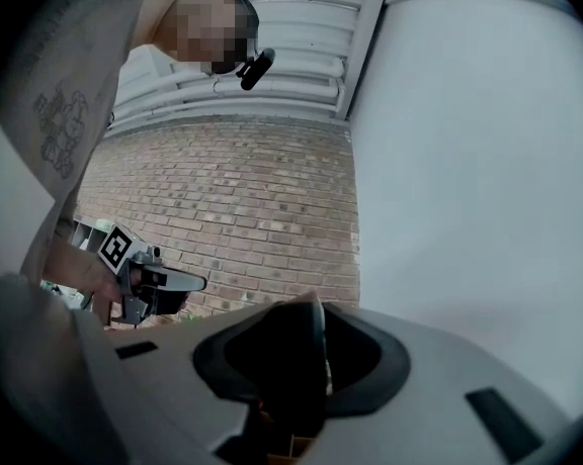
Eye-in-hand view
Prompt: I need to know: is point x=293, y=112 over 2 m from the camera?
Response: no

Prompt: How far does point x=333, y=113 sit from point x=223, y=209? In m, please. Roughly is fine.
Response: 1.32 m

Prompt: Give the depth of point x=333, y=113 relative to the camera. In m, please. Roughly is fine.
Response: 1.19 m

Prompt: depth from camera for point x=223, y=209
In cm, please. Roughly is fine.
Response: 81 cm

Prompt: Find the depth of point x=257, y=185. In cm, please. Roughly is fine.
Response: 88 cm

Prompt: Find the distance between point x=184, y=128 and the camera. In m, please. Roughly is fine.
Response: 1.11 m

